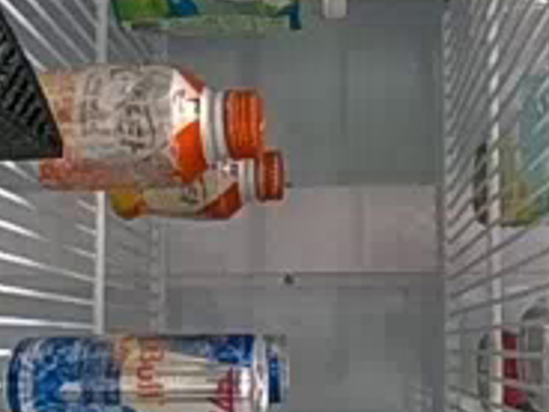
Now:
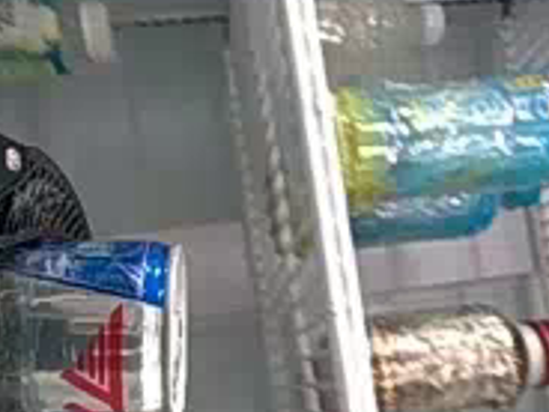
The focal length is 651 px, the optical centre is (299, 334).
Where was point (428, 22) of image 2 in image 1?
out of view
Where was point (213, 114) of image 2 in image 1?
[422, 76]
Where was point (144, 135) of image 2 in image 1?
[353, 92]
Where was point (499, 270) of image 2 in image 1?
out of view
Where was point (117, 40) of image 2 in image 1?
out of view
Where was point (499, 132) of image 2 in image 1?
out of view
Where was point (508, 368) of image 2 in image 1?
out of view
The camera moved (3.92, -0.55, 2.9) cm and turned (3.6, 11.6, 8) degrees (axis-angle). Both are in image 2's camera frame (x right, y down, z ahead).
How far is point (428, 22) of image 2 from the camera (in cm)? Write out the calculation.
Same point in image 1: out of view, so can't triangulate
Depth ≈ 48.8 cm
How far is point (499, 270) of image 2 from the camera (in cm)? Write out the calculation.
Same point in image 1: out of view, so can't triangulate
Depth ≈ 63.4 cm
